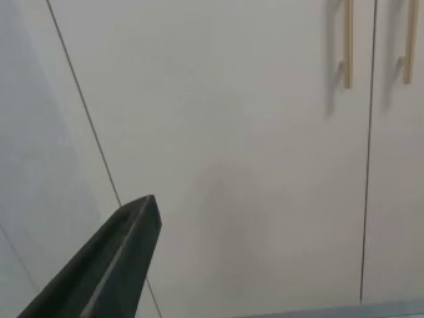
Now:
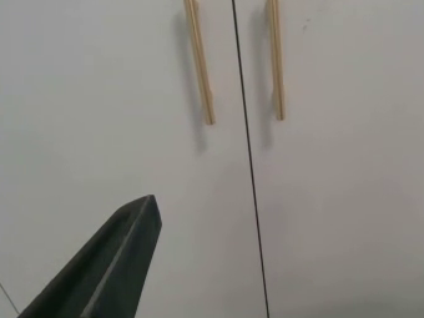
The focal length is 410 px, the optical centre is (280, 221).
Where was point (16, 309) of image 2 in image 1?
hidden
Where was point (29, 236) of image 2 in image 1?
[167, 194]
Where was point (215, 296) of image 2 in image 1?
[319, 251]
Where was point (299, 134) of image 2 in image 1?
[417, 96]
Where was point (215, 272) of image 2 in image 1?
[323, 228]
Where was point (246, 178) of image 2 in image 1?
[365, 138]
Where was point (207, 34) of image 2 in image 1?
[354, 7]
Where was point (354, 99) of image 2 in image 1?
out of view
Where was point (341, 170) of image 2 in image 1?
out of view
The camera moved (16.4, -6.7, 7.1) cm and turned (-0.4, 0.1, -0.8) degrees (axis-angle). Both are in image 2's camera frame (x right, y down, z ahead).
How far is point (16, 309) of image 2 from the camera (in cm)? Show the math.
Same point in image 1: hidden, so can't triangulate
Estimated depth: about 61.8 cm
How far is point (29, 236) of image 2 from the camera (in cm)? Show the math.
Same point in image 1: (167, 194)
Lens distortion: small
Corrected for the turn = (167, 194) rotated by (0.4, -0.1, 0.8) degrees = (167, 190)
Parallax in x = 167 - 29 = 138 px
Pixels from centre = 167 - 280 = -113 px
Depth = (focal length * move right - pixels from centre * move ahead) / parallax = (410 * 16.4 - (-113) * 7.1) / 138 = (6724 - (-802.3)) / 138 = 7526.3 / 138 = 54.5 cm
